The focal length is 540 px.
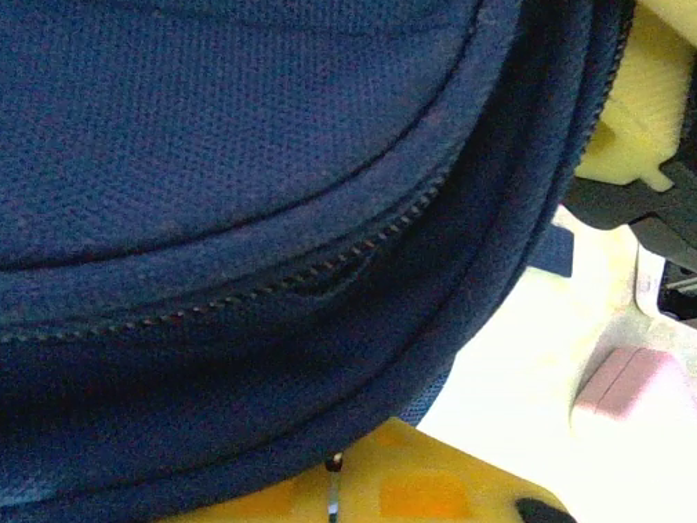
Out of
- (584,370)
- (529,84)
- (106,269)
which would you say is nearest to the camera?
(106,269)

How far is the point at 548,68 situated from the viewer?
70mm

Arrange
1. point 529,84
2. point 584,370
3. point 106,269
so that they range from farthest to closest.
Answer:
point 584,370
point 529,84
point 106,269

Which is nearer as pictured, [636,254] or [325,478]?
[325,478]

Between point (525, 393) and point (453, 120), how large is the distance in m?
0.238

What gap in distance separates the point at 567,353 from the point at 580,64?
0.820ft

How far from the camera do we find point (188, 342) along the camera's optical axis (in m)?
0.062

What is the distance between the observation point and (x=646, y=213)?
90 millimetres

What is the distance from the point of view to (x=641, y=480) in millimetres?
308

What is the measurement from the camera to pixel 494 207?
6.9 cm

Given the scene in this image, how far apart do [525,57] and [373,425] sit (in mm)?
52

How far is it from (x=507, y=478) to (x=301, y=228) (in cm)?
4.3

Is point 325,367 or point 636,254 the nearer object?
point 325,367

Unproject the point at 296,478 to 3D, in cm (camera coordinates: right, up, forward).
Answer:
(-0.7, -2.7, 6.9)

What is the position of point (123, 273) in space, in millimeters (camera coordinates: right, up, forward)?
(-22, -1, 51)

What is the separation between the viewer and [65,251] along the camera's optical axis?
0.050m

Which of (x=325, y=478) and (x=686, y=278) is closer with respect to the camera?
(x=325, y=478)

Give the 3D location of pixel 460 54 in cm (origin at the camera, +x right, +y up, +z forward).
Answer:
(1.3, 2.3, 6.0)

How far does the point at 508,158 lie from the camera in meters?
0.070

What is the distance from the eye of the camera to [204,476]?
6.1 centimetres

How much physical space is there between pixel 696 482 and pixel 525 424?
4.42 inches

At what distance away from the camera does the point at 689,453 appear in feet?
0.969
